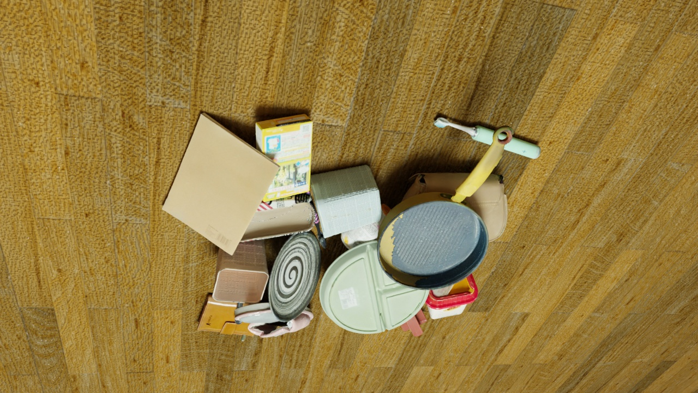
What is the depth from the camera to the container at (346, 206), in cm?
89.2
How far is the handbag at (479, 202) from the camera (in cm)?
94.3
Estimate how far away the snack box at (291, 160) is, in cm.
82.4
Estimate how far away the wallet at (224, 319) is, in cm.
110.7
